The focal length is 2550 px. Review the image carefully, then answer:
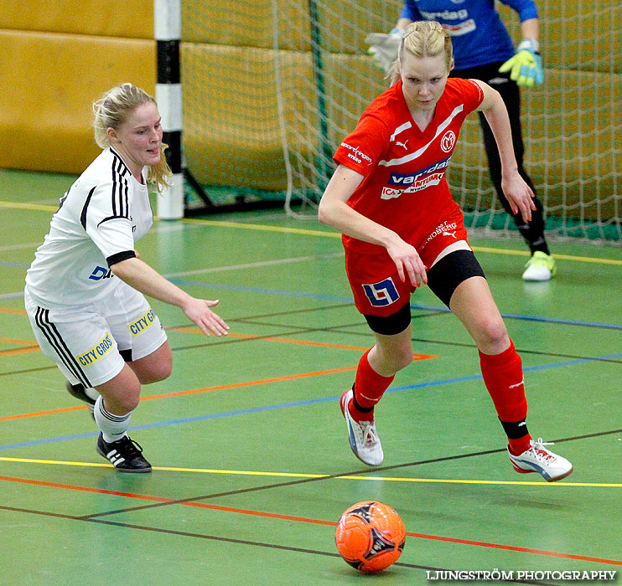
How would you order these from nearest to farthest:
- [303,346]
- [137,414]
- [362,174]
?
[362,174] < [137,414] < [303,346]

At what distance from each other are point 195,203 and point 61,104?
3.70 metres

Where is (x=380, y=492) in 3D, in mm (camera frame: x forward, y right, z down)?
(8539, 232, 670)

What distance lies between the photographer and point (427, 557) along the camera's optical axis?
7186 millimetres

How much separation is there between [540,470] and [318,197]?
47.5 feet

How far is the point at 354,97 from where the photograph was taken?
22.8m

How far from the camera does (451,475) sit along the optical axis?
8843 mm

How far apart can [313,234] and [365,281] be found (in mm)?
11263

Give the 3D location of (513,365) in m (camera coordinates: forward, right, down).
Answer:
(8.45, 0.67, 0.24)

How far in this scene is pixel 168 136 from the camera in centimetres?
2042

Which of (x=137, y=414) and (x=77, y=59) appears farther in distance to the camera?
(x=77, y=59)

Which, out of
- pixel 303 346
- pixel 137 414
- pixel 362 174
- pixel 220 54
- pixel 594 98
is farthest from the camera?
pixel 220 54

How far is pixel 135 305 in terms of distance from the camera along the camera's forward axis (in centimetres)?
939

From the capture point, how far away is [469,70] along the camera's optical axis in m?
16.3

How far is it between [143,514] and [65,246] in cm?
117

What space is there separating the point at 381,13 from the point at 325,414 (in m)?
12.2

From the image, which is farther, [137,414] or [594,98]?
[594,98]

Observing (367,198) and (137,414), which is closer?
(367,198)

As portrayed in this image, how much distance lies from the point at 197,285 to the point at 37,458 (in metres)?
6.81

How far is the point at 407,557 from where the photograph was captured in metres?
7.20

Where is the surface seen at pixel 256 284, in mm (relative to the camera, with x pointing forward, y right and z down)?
(16333, -352, -56)

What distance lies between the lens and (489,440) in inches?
381

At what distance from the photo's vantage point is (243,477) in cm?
888
